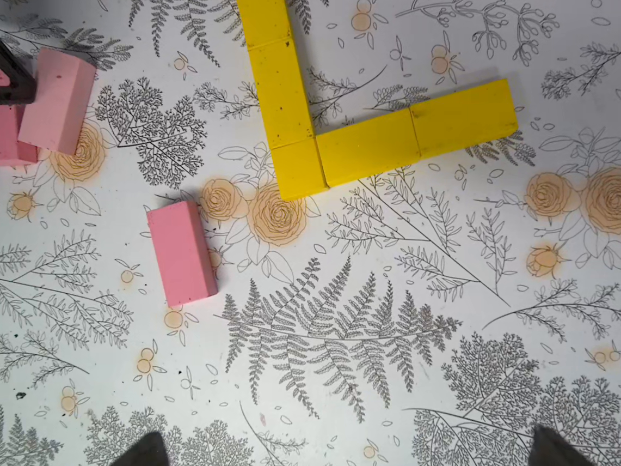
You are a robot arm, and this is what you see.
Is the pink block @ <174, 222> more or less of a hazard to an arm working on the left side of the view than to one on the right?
More
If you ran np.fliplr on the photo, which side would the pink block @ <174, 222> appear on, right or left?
Right
